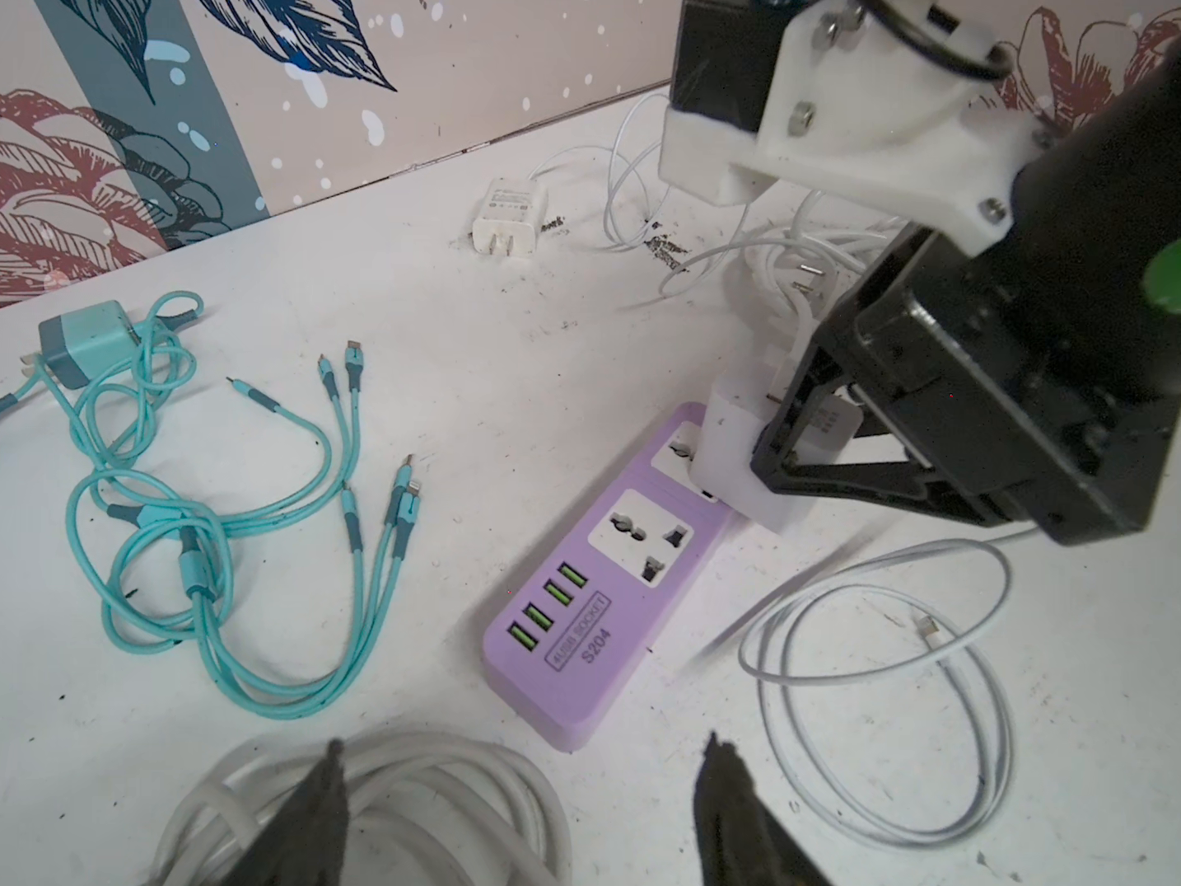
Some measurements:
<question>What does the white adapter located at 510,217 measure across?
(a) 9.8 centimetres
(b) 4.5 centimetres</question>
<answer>(b)</answer>
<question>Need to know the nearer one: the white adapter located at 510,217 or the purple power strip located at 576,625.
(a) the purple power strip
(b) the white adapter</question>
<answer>(a)</answer>
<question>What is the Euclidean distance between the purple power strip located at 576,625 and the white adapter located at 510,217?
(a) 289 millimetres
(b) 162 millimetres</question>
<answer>(a)</answer>
